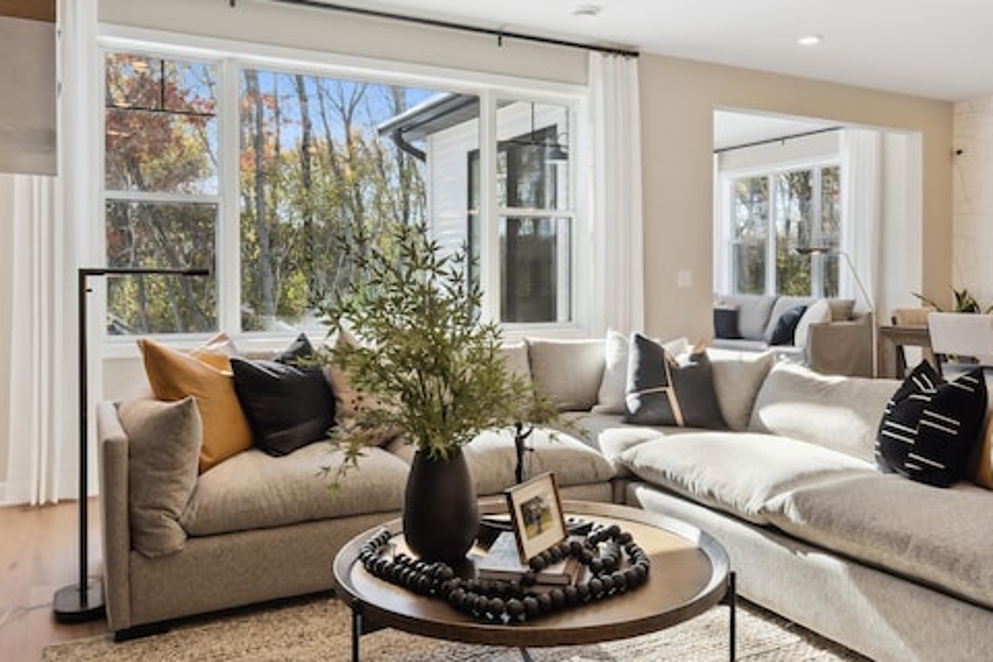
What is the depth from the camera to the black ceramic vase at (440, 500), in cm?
202.7
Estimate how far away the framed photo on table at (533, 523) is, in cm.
203.7
